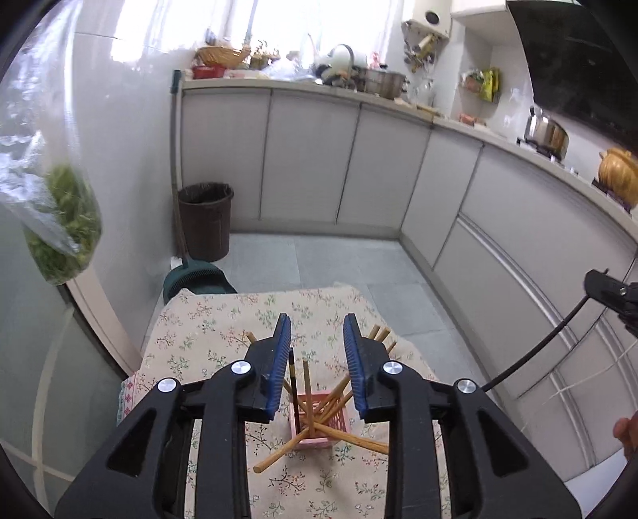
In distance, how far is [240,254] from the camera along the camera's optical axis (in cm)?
112.3

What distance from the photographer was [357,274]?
1143 millimetres

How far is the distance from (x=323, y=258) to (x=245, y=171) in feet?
1.844

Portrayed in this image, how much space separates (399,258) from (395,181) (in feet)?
1.388

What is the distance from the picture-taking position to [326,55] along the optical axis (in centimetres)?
99.4

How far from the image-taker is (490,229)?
2.471 ft

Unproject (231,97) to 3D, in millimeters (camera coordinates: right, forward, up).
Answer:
(-374, 828, 694)

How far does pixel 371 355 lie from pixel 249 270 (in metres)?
1.007

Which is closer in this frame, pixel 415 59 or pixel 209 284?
pixel 209 284

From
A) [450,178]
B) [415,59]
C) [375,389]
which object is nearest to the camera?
[375,389]

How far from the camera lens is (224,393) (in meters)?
0.068

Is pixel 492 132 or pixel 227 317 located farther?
pixel 492 132

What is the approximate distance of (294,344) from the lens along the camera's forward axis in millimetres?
475

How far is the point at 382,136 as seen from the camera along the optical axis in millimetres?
1052

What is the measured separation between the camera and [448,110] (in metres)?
1.214

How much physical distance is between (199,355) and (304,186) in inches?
37.13

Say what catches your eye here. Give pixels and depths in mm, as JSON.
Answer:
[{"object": "pink basket", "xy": [319, 436], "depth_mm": 256}]

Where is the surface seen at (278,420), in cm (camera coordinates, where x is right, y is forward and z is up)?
(-6.8, 34.6, -26.6)
